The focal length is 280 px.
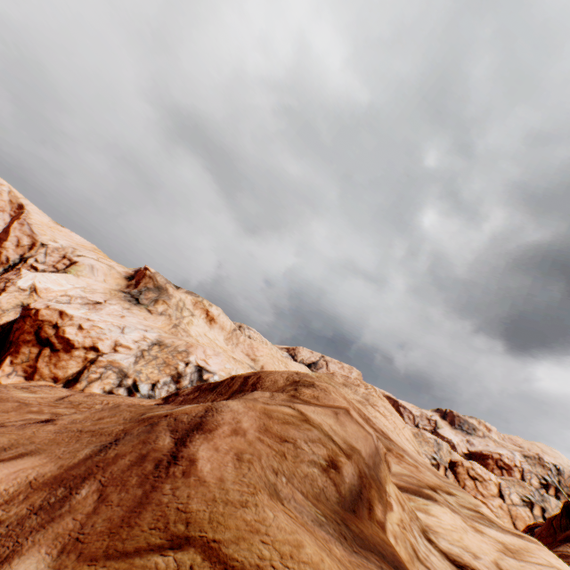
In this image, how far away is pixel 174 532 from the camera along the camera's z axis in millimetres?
3025

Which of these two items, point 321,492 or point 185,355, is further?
point 185,355

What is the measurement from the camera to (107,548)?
298cm

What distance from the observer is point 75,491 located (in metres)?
3.83

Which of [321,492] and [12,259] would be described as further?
[12,259]

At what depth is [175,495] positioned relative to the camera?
3.54 m

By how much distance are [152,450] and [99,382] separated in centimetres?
1981

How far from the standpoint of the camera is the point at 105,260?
37406 millimetres

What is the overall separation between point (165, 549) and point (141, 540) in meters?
0.38

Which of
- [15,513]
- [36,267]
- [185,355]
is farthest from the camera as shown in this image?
[36,267]

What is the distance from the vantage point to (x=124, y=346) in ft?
74.6

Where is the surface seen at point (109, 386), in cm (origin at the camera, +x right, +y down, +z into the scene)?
(-1252, 726, 2028)

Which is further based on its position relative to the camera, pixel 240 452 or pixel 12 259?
pixel 12 259

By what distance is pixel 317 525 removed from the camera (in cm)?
382

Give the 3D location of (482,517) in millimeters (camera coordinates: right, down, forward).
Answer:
(4567, 5392, 6598)

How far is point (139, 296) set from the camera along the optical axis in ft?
114

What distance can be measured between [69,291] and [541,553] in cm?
3544

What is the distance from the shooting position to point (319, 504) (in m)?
4.38

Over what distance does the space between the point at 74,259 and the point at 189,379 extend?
2151cm

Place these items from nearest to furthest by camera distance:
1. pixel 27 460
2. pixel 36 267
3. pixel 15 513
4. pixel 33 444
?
1. pixel 15 513
2. pixel 27 460
3. pixel 33 444
4. pixel 36 267

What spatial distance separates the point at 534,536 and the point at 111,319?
113ft

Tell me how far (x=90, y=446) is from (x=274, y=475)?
3.26 meters

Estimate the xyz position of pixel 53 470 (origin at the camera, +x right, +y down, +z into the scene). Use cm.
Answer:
(-339, 272, 418)
